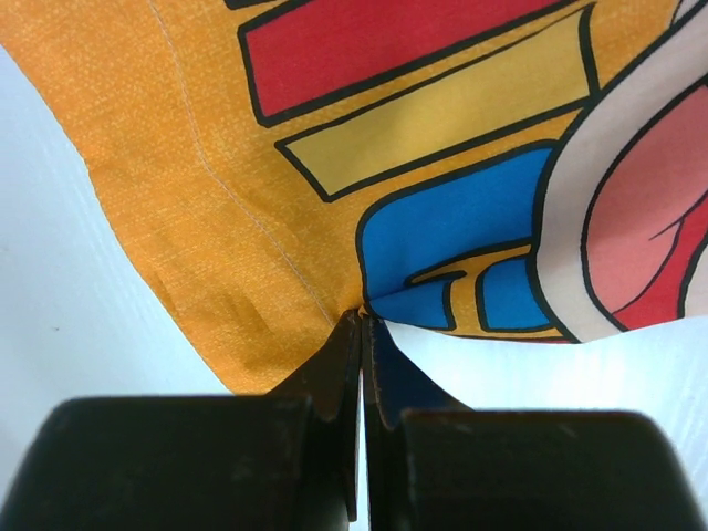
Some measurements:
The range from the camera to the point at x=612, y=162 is 10.7 cm.
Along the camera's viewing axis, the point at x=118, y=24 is 10.8 cm out.
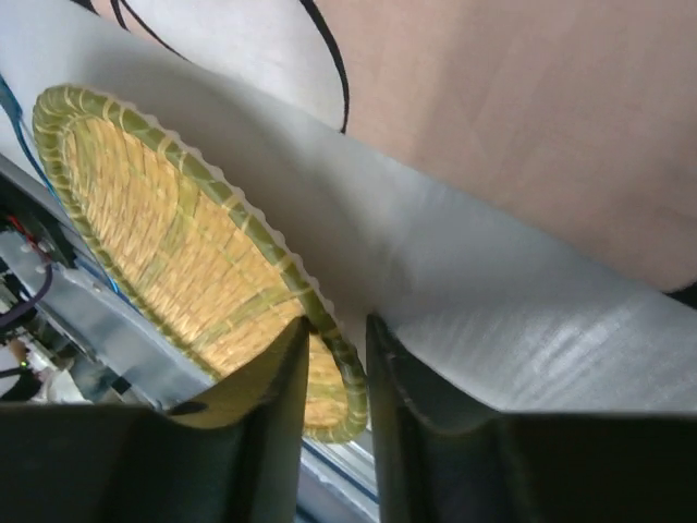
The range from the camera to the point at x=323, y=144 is 10.5 cm.
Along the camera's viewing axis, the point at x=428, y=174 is 9.1 cm out.
